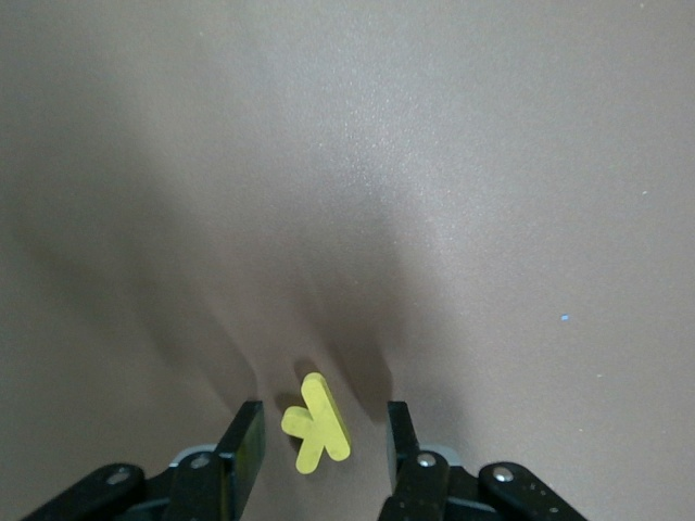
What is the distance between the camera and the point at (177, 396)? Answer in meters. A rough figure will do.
0.16 meters
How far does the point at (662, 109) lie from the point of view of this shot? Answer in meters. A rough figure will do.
0.15 meters
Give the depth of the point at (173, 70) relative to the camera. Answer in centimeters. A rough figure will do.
15 centimeters
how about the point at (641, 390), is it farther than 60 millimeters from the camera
yes
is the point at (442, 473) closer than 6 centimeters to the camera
no
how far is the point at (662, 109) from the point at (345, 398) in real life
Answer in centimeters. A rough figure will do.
16 centimeters
